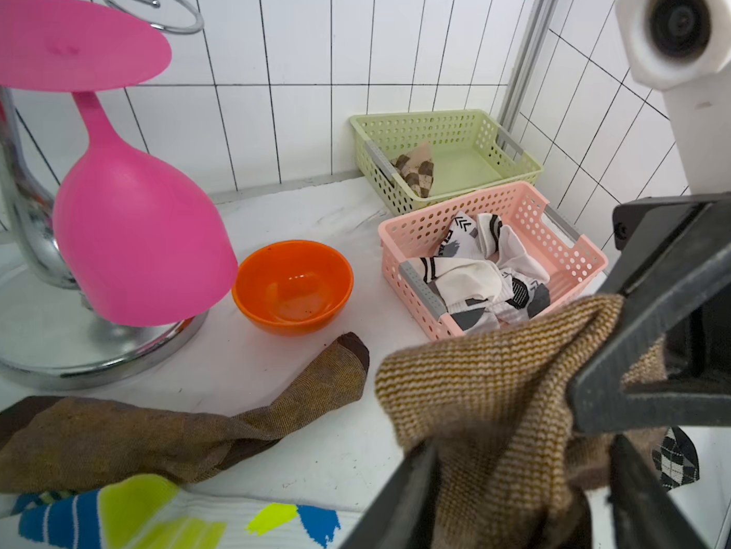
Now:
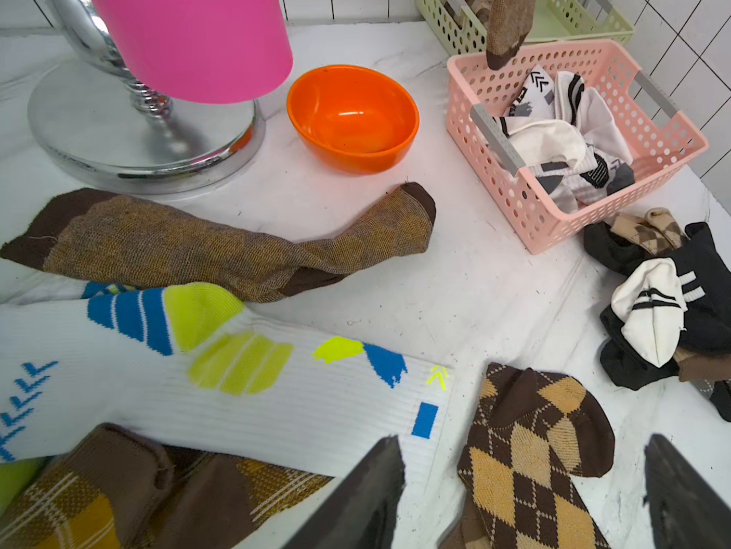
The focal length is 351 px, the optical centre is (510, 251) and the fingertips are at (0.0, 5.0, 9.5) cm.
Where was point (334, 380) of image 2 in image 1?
out of view
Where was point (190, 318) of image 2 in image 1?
[123, 515]
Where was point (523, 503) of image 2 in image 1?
out of view
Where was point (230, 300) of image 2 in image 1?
[165, 487]
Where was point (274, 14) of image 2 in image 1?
[219, 242]
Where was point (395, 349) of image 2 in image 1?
[329, 505]
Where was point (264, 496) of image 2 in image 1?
out of view
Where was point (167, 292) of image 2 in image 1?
[103, 492]
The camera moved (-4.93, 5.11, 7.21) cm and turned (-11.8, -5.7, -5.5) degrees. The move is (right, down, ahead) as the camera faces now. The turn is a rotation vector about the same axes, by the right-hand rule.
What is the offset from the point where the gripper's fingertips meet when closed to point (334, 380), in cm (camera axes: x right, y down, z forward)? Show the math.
Match in image 1: out of view, so can't triangulate
Depth by eye ≈ 25.0 cm
Right of the camera ≈ -12.6 cm
Down from the camera ≈ 8.6 cm
From the fingertips = (right, down, depth) − fingertips = (-12.6, 8.6, 25.0) − (0.0, 5.0, 9.5) = (-12.6, 3.6, 15.5) cm
Between the fingers? no
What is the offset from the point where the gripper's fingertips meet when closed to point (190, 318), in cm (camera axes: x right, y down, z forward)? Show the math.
Match in image 1: (123, 515)
Lens distortion: small, but non-square pixels can throw off triangulation
Depth by eye ≈ 23.1 cm
Right of the camera ≈ -21.2 cm
Down from the camera ≈ 4.1 cm
From the fingertips = (right, down, depth) − fingertips = (-21.2, 4.1, 23.1) − (0.0, 5.0, 9.5) = (-21.2, -0.9, 13.6) cm
Between the fingers? no
